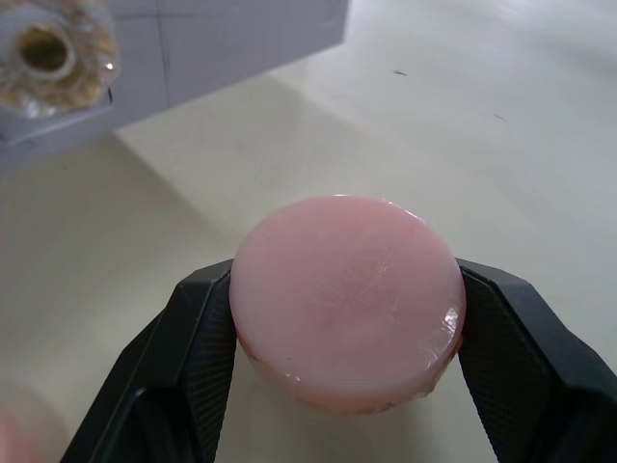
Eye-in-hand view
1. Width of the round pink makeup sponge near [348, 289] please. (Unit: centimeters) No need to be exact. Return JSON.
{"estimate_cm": 5}
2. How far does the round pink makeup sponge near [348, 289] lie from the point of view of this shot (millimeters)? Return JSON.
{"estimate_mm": 83}
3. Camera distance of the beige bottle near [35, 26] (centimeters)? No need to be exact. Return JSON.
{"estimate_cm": 6}
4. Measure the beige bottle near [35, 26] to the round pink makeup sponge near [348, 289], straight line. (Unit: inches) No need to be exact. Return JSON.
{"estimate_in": 3}
